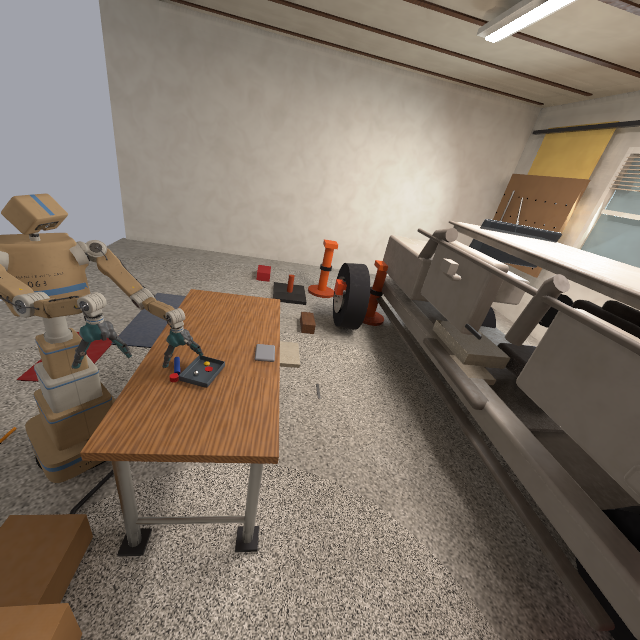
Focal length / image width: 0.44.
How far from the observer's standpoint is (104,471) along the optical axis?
201.4 cm

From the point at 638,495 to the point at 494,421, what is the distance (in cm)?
85.8

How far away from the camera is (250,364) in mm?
1895

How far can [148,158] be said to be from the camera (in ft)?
18.144

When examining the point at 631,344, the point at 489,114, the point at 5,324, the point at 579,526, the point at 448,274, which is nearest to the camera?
the point at 631,344

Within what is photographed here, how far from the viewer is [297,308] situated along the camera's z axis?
4.749m

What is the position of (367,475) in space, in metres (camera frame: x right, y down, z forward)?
(0.373, 1.222, 2.351)

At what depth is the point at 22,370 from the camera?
2.644 metres

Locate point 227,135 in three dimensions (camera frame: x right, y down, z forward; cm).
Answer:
(-170.0, -339.1, 549.8)

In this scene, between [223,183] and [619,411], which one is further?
[223,183]

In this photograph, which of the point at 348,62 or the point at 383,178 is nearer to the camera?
the point at 348,62

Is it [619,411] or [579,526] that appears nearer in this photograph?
[619,411]

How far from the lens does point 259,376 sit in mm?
1810

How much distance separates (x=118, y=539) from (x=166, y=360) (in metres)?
1.077

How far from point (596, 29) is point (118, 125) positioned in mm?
6765

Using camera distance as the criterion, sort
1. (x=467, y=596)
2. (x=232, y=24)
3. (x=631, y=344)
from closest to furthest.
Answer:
(x=631, y=344), (x=467, y=596), (x=232, y=24)

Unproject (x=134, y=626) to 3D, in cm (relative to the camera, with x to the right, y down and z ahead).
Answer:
(-87.8, 145.1, 141.6)

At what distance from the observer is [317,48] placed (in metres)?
5.055

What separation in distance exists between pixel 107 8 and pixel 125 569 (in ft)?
23.316

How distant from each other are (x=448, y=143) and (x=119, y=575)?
7.496 metres

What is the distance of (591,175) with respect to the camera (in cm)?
478.7

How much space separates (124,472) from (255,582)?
955 mm

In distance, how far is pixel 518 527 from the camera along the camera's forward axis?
2200 mm
